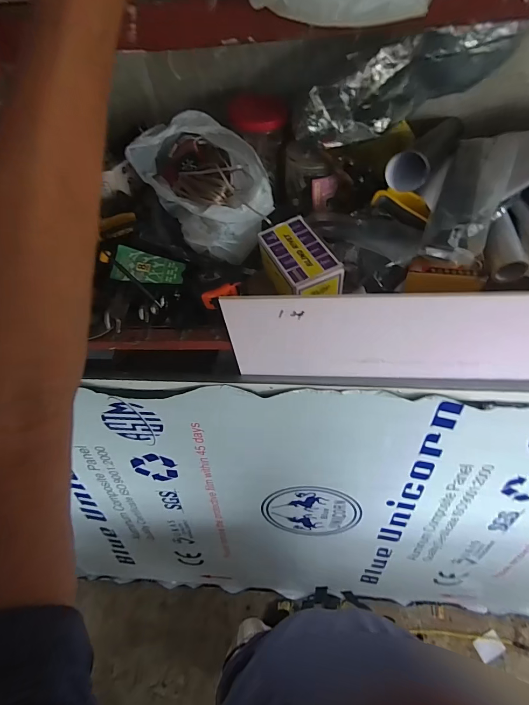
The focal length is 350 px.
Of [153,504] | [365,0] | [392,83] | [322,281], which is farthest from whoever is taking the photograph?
[153,504]

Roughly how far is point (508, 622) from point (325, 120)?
162.8 cm

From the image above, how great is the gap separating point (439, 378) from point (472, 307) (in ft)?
0.398

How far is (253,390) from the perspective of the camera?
604 millimetres

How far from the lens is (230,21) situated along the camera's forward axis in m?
0.230

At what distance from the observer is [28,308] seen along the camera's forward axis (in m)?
0.186

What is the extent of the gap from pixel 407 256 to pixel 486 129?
457 millimetres

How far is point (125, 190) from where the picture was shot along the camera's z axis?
66.7 centimetres

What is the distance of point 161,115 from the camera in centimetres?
70.6

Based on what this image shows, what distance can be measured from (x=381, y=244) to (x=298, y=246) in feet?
0.419

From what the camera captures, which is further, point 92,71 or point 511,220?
point 511,220

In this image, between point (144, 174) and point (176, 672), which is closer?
point (144, 174)

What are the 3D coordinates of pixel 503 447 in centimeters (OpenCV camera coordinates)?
(63.2, 25.1, 92.7)

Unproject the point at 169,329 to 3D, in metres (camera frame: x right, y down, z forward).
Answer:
(-0.155, -0.037, 0.570)

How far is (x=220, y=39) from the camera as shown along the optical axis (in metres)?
0.239

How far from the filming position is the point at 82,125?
19.0 centimetres

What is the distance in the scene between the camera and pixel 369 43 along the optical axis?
57.1cm

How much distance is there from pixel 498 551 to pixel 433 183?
0.979 m

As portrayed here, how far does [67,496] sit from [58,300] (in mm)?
113

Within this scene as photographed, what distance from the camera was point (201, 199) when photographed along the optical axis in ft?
1.842

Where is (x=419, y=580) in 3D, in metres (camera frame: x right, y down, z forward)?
(0.540, 0.795, 1.223)

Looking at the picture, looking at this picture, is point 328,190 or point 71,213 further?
point 328,190

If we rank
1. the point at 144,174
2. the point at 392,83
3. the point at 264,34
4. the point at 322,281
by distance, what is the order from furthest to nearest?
the point at 144,174 > the point at 392,83 > the point at 322,281 > the point at 264,34
